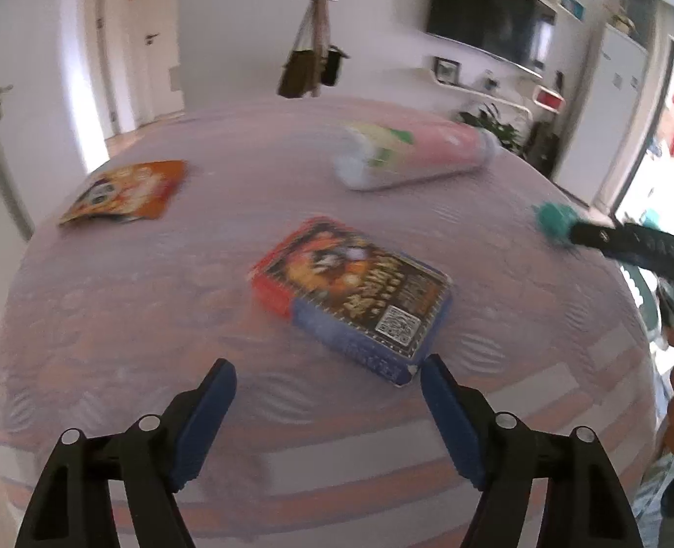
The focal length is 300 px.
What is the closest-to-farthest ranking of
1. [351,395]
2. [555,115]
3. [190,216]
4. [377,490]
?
[377,490] < [351,395] < [190,216] < [555,115]

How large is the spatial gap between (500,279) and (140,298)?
223 millimetres

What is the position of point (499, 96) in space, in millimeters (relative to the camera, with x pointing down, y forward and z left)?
(-1283, 1654, -1167)

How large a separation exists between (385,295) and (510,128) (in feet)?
7.048

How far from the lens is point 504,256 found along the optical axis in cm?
19.5

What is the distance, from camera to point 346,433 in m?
0.108

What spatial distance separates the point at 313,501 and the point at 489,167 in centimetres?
33.7

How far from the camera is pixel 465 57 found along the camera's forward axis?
1417 millimetres

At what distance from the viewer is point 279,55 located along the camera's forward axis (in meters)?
1.248

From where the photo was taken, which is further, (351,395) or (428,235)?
(428,235)

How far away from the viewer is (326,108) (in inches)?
13.82

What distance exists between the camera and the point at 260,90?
1.374 m

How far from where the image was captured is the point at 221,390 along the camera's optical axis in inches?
3.67

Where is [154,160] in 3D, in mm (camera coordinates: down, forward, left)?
(-117, 250, 185)

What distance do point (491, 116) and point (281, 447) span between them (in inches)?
90.18

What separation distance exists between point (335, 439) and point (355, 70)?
5.863ft

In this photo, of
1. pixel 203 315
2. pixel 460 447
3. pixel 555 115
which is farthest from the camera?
pixel 555 115

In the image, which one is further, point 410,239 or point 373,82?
point 373,82

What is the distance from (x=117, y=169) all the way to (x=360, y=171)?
0.245m

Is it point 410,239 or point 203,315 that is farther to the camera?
point 410,239

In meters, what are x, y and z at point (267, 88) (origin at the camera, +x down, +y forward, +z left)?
(-1.005, 1.377, 0.366)

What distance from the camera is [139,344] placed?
0.126 meters

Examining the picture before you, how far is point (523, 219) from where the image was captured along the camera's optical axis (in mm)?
231
